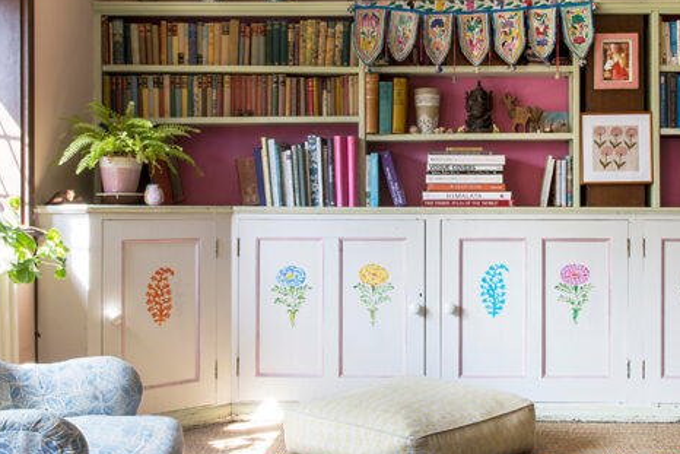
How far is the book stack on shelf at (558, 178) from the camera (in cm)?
378.9
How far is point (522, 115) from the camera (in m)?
3.947
